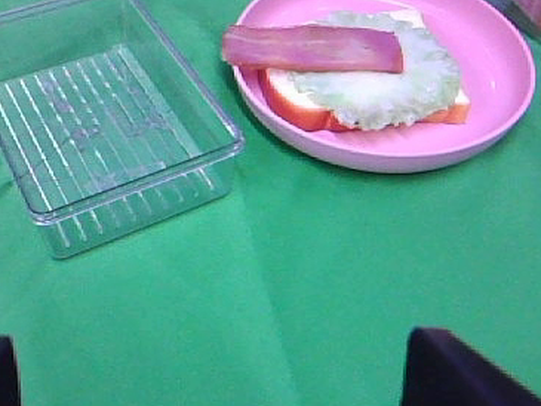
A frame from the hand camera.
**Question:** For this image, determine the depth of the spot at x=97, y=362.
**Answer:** Around 38.6 cm.

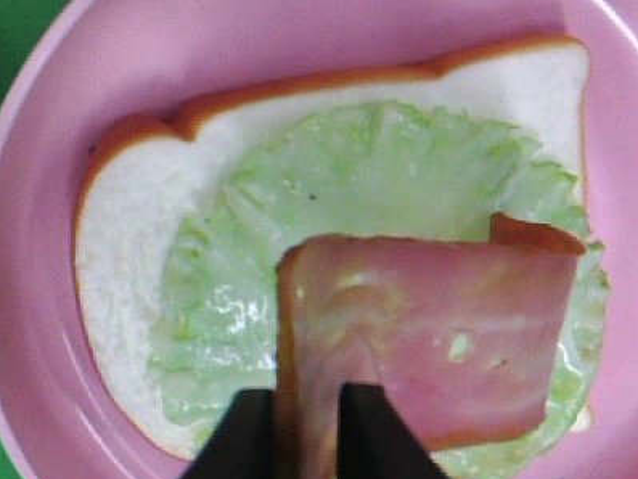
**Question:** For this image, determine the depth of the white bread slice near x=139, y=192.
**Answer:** Around 18.7 cm.

